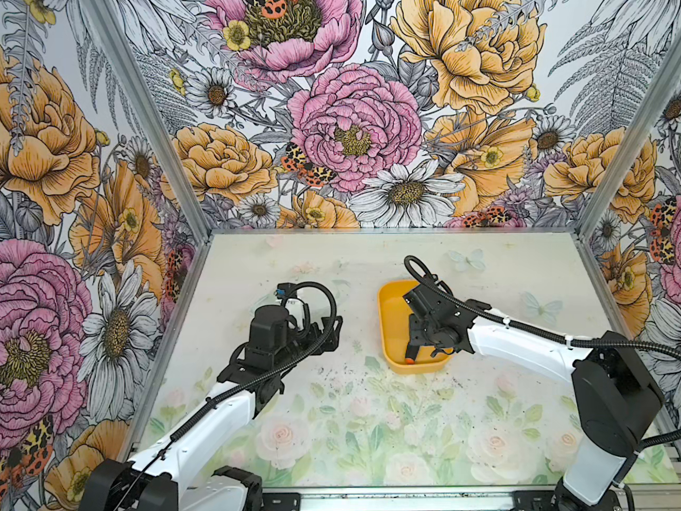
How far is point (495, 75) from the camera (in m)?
0.920
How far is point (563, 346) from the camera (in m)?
0.521
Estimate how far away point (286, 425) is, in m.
0.864
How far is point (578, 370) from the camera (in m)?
0.479
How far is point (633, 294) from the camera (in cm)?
105.2
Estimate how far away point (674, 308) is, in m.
0.908
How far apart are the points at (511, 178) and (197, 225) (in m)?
0.944
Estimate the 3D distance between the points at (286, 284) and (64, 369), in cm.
42.0
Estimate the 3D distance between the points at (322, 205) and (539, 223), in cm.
68.8
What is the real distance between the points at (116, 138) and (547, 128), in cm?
101.5
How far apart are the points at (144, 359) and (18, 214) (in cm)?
45.8
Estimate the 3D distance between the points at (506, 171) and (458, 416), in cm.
66.6
